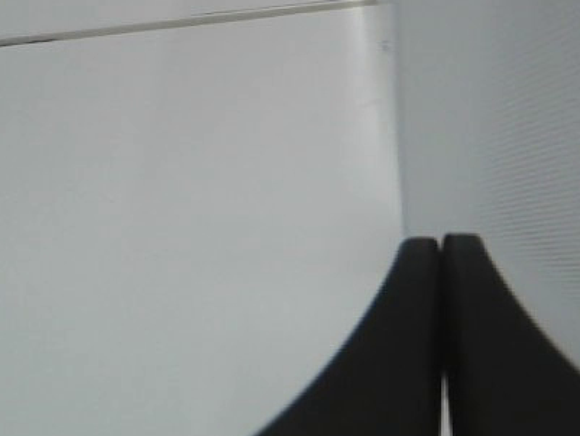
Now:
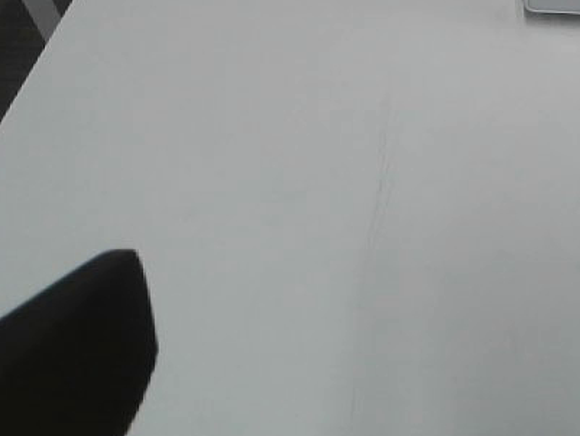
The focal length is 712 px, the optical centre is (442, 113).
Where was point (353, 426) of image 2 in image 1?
out of view
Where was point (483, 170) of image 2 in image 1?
out of view
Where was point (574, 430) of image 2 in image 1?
out of view
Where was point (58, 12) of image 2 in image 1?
out of view
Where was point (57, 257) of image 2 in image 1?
out of view
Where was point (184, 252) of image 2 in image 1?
out of view
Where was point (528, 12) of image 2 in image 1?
hidden
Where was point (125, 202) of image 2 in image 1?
out of view
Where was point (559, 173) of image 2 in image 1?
out of view
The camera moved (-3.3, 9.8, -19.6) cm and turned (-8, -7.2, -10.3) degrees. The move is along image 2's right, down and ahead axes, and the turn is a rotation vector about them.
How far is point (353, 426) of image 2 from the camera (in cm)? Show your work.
Same point in image 1: out of view, so can't triangulate
Estimated depth ~ 34.4 cm
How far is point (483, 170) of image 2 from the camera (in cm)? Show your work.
Same point in image 1: out of view, so can't triangulate
Estimated depth ~ 44.5 cm
